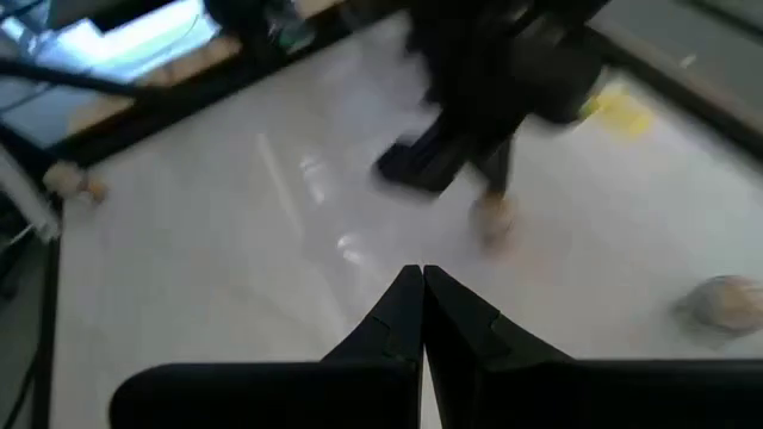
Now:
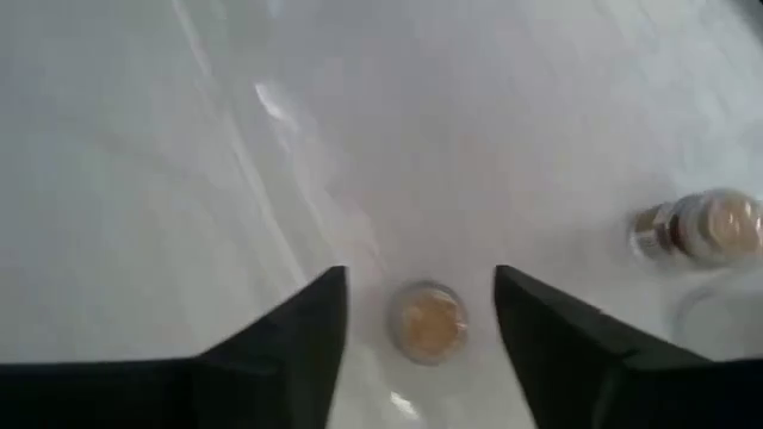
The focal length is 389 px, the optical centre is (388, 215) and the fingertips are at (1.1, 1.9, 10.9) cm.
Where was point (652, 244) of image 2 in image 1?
[690, 320]
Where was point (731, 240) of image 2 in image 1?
[733, 309]
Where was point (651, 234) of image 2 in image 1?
[687, 312]
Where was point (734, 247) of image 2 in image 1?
[738, 314]
